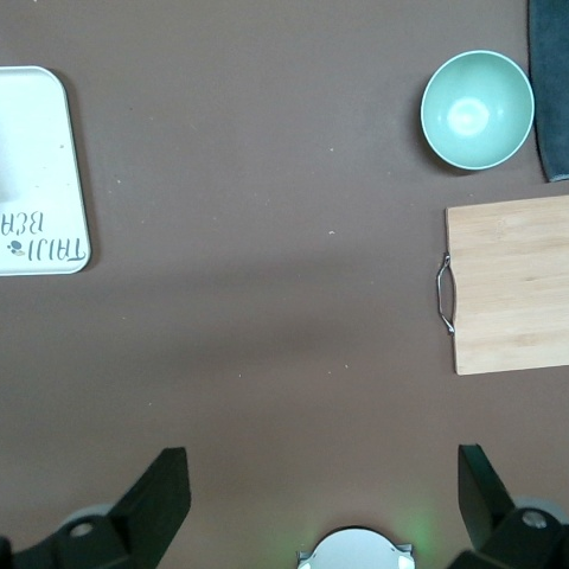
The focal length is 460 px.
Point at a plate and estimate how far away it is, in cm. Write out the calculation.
Position in the image: (29, 216)
Edges: (31, 66), (31, 274)
Span in the image = 274 - 66 = 208 px
Real span ≈ 27.2 cm
Distance from the camera = focal length * real span / span in the image = 460 * 27.2 / 208 = 60.2 cm
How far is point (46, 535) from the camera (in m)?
0.740
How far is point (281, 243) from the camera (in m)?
0.628
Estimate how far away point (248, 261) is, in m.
0.634
